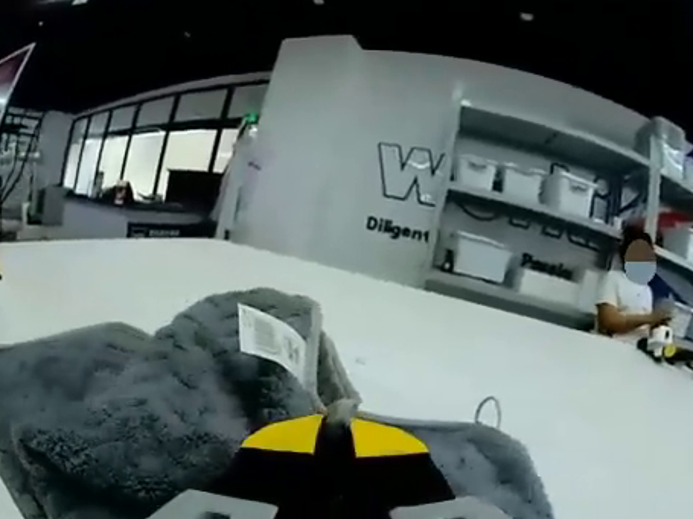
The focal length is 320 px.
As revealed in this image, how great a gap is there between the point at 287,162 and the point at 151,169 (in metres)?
2.688

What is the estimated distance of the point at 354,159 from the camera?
259.6 centimetres

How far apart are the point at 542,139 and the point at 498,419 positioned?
2.331 metres

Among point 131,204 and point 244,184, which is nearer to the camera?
point 131,204

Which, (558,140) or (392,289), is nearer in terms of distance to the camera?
(392,289)

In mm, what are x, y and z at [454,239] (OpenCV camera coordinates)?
(754, -141, 2159)

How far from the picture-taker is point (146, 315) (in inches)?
11.98

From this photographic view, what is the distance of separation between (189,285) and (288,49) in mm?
2902

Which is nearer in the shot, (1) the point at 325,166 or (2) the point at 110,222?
(2) the point at 110,222

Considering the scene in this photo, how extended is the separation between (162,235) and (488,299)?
248.9 centimetres

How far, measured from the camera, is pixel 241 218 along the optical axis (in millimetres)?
2696

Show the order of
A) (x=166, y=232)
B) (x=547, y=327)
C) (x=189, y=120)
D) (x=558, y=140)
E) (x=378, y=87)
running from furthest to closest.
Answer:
(x=189, y=120) > (x=378, y=87) > (x=166, y=232) > (x=558, y=140) > (x=547, y=327)

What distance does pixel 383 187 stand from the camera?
2.565 metres

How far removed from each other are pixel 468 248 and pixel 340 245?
1076mm

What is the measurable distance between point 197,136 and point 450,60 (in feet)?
10.258

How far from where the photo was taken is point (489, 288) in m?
1.897

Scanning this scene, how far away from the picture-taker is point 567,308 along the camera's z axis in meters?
1.737

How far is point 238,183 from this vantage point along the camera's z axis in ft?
8.086

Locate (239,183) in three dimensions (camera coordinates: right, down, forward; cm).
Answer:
(-86.4, -63.1, 248.8)

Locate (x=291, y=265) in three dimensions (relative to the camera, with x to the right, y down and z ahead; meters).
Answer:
(-0.148, 0.016, 0.864)

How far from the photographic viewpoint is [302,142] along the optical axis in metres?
2.602

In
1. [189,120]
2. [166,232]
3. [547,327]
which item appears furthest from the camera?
[189,120]

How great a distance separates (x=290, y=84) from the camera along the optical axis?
2.559m
